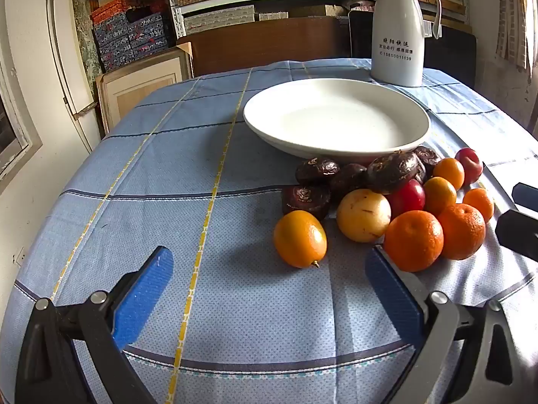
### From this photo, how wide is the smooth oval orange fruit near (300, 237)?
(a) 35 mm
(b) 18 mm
a

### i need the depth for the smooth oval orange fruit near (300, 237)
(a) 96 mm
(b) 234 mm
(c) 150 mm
c

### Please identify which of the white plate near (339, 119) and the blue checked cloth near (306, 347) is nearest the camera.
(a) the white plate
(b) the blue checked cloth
b

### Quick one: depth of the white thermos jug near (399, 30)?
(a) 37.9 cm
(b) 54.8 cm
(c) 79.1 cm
a

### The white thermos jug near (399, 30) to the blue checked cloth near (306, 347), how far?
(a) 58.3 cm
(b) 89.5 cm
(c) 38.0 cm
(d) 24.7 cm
a

